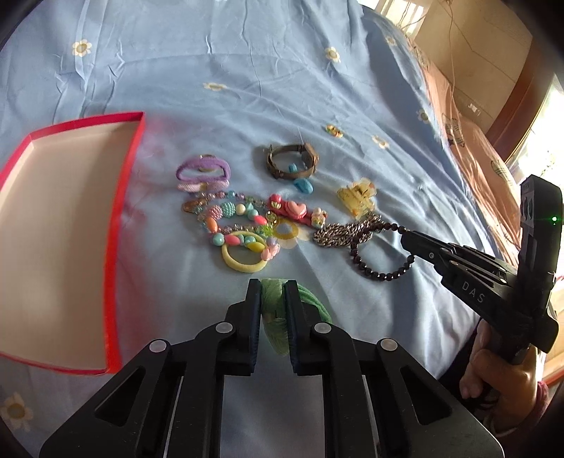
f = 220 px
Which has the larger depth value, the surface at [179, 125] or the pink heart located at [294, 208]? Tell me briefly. That's the surface at [179, 125].
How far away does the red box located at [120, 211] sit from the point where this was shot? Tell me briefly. The red box located at [120, 211] sits about 149 millimetres away.
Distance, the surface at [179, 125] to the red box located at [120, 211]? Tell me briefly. Just about 149 millimetres.
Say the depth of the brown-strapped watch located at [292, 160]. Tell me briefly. The depth is 249 millimetres.
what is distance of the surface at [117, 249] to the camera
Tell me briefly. The depth is 138 millimetres.
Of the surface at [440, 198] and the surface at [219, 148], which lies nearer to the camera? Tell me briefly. The surface at [219, 148], by the look of it.
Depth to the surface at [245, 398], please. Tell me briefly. The surface at [245, 398] sits about 100 millimetres away.
